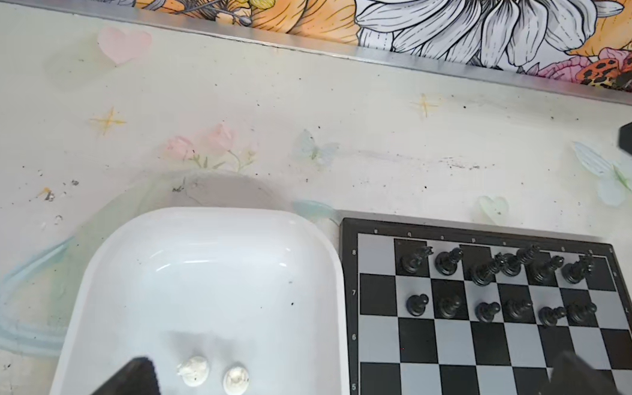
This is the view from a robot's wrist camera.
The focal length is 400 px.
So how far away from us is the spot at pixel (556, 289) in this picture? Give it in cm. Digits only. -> 36.5
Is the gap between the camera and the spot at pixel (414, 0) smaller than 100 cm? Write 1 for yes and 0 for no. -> 1
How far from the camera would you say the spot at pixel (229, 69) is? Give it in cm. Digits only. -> 44.5
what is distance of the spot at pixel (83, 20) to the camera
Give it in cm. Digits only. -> 44.6
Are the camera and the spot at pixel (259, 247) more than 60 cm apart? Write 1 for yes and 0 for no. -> 0
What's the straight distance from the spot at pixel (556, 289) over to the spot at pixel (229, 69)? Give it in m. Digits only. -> 0.389
